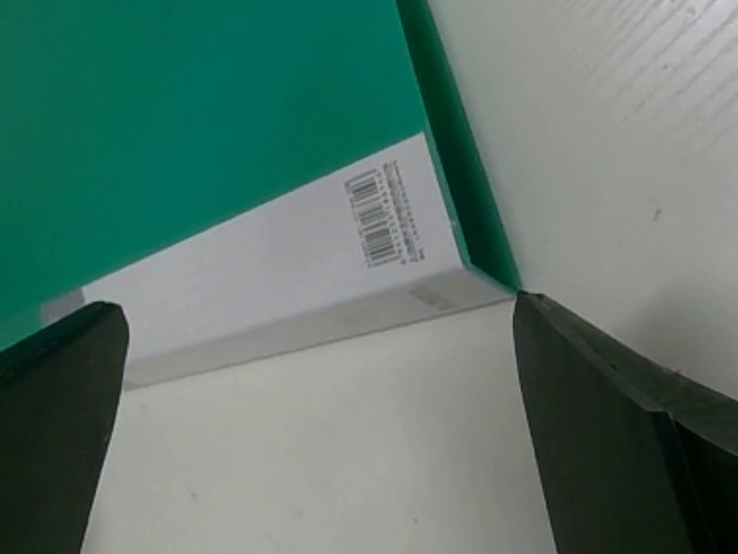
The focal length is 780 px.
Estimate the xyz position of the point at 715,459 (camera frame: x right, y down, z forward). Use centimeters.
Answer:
(3.2, 1.7, 7.4)

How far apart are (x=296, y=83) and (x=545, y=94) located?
0.246 feet

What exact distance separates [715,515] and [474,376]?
15.5cm

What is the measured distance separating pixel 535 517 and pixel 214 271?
0.422 ft

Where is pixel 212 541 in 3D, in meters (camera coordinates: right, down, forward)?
(-0.065, 0.109, 0.329)

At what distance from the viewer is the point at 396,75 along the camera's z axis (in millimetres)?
205

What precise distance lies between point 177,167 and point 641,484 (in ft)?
0.70

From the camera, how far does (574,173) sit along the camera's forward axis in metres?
0.19

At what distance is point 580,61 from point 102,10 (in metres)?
0.19

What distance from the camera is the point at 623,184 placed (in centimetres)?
18.7

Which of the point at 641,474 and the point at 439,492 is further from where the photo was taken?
the point at 439,492

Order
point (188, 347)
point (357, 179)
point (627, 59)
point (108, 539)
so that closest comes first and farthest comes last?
point (627, 59) → point (357, 179) → point (188, 347) → point (108, 539)

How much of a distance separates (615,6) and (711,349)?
0.08 m

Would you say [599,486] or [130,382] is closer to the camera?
[599,486]

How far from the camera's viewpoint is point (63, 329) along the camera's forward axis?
12.3 cm

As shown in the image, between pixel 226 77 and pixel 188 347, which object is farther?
pixel 188 347

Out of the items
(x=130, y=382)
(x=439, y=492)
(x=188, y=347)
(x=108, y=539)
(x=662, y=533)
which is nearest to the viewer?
(x=662, y=533)

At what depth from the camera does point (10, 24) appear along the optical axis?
32.8 centimetres

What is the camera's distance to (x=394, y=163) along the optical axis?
20.8cm

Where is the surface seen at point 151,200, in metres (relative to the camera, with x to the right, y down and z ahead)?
(-0.080, -0.028, 0.282)

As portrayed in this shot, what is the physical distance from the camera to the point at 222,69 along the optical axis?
9.72 inches

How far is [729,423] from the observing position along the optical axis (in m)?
0.09

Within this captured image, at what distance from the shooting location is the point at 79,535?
0.408ft
